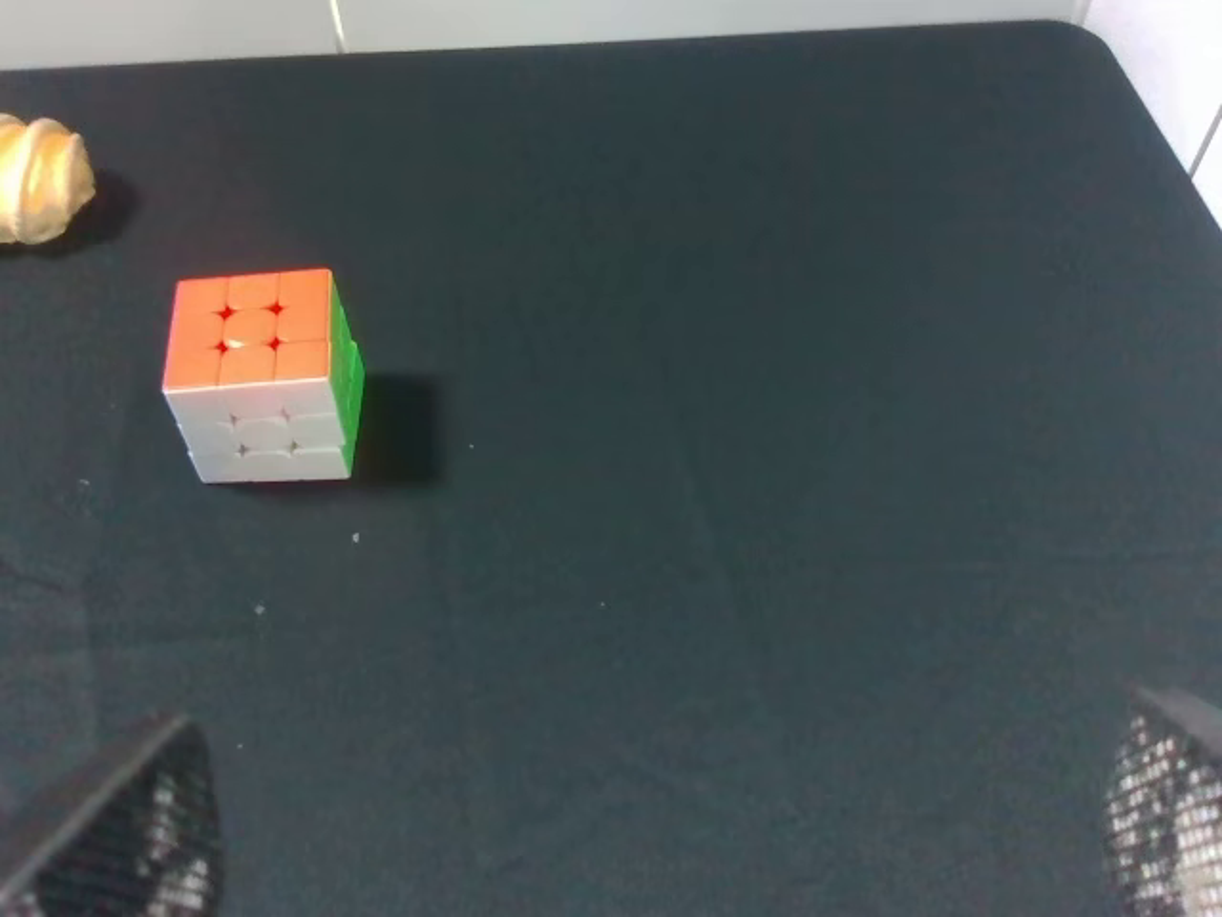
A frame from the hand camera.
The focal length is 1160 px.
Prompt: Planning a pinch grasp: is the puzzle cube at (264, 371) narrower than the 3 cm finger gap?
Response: nope

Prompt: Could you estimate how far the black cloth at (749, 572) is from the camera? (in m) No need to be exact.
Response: Roughly 0.43 m from the viewpoint.

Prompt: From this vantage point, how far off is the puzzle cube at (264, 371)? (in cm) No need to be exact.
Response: I'd estimate 41 cm.

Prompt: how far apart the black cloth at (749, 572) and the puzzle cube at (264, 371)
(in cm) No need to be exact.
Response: That's roughly 19 cm.

